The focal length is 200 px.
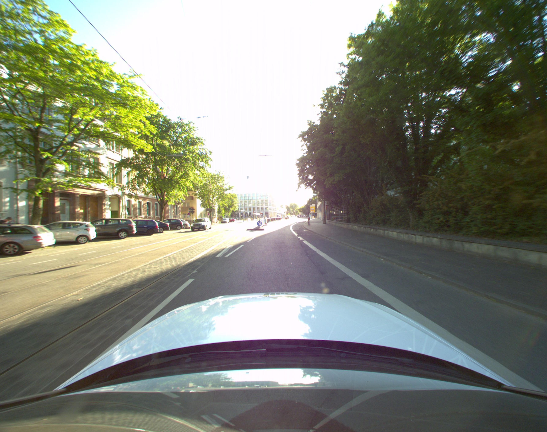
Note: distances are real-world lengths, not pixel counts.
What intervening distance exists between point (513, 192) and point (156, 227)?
964 inches

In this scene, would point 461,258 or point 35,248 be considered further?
point 35,248

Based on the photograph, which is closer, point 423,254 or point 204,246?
point 423,254

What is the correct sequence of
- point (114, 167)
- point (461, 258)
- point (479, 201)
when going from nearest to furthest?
1. point (461, 258)
2. point (479, 201)
3. point (114, 167)

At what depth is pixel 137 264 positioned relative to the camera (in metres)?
6.96

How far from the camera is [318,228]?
22.6 metres

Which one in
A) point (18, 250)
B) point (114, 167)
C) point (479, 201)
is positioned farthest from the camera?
point (114, 167)

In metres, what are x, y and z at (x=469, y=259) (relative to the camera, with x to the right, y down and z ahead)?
(5.81, 1.34, 6.20)

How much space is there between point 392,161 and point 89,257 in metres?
15.2

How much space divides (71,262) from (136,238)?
11193 millimetres

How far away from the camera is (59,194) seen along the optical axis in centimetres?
1776

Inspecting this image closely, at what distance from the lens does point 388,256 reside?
7.33m

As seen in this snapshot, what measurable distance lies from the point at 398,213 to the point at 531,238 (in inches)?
277

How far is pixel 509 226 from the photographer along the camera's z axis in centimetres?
631

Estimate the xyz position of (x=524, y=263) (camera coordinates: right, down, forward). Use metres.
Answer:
(6.48, 1.25, 5.36)

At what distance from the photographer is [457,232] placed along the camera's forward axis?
324 inches

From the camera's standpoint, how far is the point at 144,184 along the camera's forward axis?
963 inches

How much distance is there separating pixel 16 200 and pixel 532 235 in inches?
1087

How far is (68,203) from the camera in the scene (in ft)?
62.2

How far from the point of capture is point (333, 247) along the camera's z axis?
9.97 m

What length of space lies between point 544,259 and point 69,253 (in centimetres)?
1818

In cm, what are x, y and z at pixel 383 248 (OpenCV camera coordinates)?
(471, 146, 908)

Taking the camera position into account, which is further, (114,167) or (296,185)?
(296,185)
